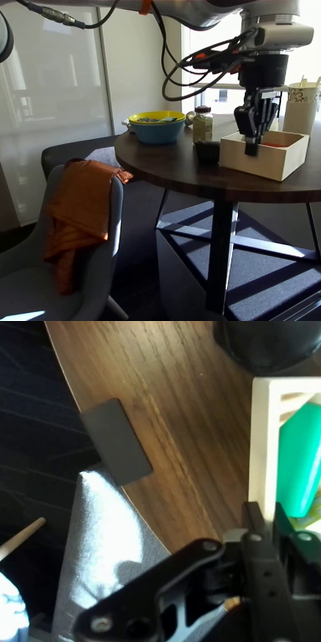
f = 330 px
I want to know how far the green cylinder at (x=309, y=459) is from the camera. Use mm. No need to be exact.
161 mm
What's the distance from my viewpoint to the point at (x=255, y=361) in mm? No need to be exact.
136 mm
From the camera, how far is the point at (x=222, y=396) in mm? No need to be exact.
187 mm
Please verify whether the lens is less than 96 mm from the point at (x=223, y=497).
No
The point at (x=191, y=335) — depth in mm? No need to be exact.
179 mm
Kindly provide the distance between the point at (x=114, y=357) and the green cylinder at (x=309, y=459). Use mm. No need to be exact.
121 mm
